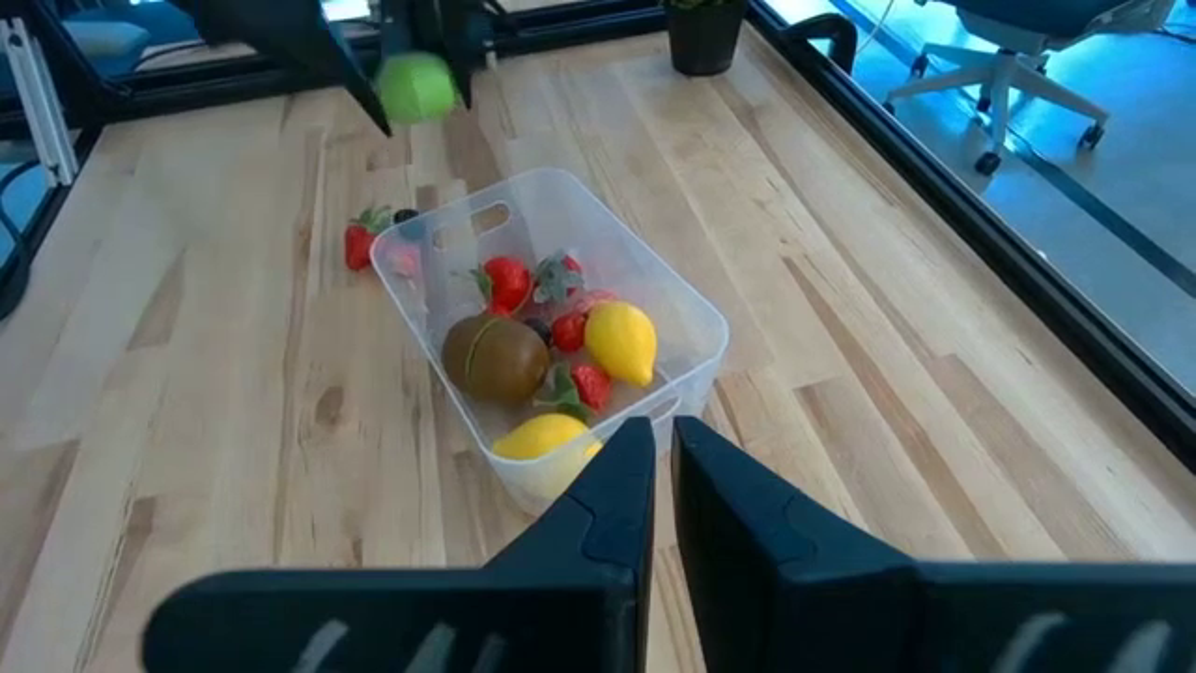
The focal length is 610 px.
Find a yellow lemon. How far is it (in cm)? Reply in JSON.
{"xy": [546, 430], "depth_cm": 29.9}
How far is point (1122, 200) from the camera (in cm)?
176.5
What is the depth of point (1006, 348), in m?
0.399
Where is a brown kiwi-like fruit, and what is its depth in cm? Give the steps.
Position in the image: (496, 357)
Edge pixels: (474, 397), (512, 320)
Apparent span = √((512 - 474)² + (397 - 320)²) = 86 px
Real span ≈ 5.0 cm
Depth = focal length × real span / apparent span = 610 × 5.0 / 86 = 35.5 cm
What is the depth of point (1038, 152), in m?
1.942
